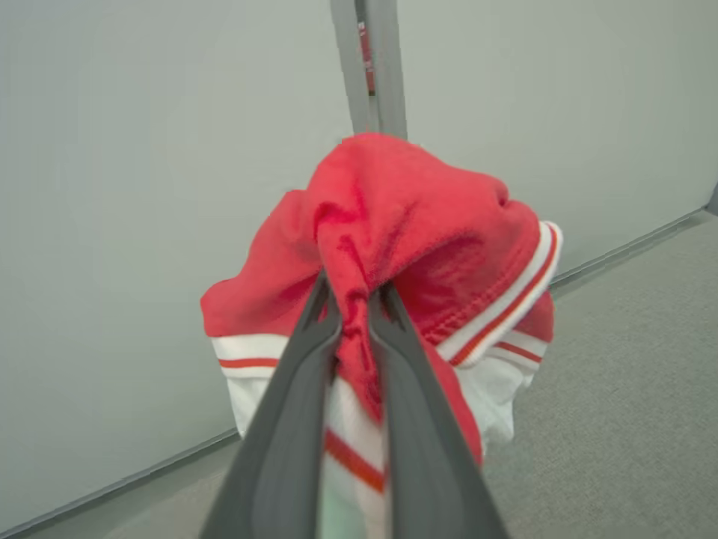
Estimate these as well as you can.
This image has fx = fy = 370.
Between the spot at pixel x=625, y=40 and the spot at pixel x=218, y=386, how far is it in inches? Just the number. 36.4
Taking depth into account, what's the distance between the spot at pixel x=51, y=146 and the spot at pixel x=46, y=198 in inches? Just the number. 2.4
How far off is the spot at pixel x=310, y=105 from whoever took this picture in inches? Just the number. 17.9
